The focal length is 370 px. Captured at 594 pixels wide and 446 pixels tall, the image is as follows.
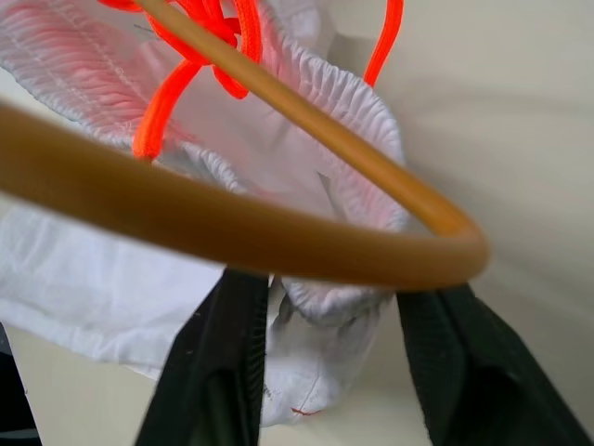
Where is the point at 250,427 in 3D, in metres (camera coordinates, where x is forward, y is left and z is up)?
(0.066, 0.008, -0.037)

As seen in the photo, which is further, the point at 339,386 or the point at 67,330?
the point at 67,330

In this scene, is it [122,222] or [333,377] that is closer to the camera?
[122,222]

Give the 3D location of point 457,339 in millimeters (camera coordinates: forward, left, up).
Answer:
(62, -28, -20)

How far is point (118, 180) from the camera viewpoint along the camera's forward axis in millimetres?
58

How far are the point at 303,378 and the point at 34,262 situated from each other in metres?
0.20

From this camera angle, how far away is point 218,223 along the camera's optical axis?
2.45 inches

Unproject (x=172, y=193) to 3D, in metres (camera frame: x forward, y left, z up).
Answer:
(0.061, 0.020, 0.005)

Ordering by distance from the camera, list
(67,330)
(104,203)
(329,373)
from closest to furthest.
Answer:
(104,203) → (329,373) → (67,330)

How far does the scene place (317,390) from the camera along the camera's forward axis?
96mm

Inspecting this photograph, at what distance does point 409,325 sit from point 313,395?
38mm

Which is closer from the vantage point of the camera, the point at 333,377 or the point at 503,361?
the point at 503,361

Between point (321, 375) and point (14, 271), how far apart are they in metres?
0.22

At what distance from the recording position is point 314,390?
0.10 meters

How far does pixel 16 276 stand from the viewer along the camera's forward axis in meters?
0.22

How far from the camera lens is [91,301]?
0.19 meters

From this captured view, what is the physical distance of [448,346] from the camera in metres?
0.06

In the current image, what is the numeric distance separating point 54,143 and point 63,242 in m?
0.19

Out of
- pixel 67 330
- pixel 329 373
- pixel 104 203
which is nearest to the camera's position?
pixel 104 203

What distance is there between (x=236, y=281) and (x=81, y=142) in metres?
0.04

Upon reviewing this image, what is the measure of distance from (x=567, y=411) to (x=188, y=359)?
0.06 metres

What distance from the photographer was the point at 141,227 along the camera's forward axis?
60 mm

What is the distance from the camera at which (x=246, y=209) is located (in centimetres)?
6.4
